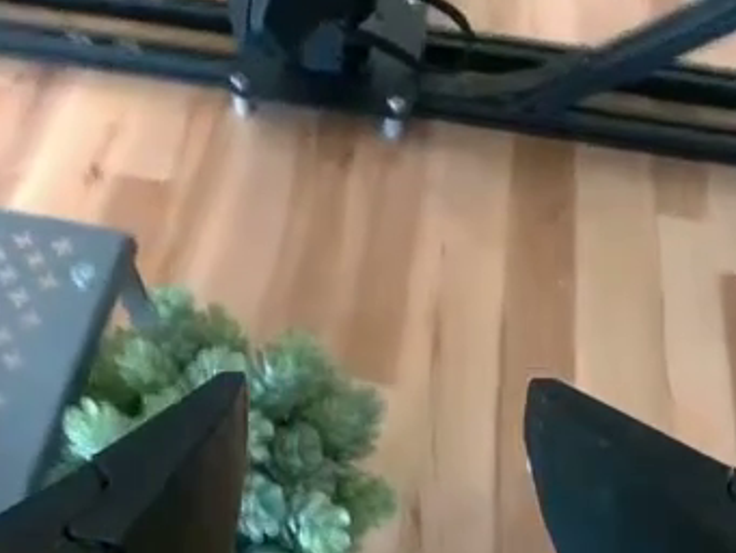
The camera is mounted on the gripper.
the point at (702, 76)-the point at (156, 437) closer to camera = The point at (156, 437).
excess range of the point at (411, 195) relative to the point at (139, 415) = 0.227 m.
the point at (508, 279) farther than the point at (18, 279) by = 0.179 m.
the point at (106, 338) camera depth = 0.248 m.
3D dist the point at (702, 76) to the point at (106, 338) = 0.449 m.
